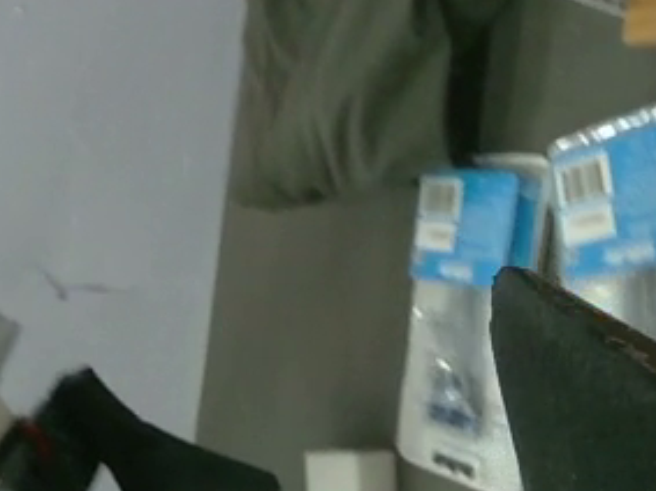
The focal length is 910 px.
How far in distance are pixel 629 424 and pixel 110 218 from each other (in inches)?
31.69

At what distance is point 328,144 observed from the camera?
1.866ft

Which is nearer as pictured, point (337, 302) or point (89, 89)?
point (337, 302)

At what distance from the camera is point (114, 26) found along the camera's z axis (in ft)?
2.783

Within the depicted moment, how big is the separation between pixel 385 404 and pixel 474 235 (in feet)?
0.484

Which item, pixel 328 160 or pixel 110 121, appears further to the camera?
pixel 110 121

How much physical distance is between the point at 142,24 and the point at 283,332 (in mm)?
343

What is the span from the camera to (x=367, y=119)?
1.790ft

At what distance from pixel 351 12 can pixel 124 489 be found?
0.308m

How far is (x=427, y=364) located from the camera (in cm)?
60.4

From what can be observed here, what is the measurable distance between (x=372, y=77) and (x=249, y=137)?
0.136 meters

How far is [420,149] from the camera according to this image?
1.789 ft

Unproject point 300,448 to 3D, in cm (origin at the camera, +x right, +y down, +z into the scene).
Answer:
(-2.3, 15.3, 71.0)

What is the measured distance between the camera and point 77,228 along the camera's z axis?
852 millimetres

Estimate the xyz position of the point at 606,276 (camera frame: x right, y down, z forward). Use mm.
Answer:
(143, 15, 490)

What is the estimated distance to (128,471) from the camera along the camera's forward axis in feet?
1.555

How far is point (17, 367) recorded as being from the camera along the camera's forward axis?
83.4cm

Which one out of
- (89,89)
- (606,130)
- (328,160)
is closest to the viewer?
(606,130)

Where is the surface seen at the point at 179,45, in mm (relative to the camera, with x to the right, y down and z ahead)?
(-149, -201, 890)

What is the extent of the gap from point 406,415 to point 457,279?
0.107m

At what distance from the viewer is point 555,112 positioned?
0.538 m

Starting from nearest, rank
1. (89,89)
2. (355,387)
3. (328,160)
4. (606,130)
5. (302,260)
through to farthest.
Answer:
(606,130), (328,160), (355,387), (302,260), (89,89)
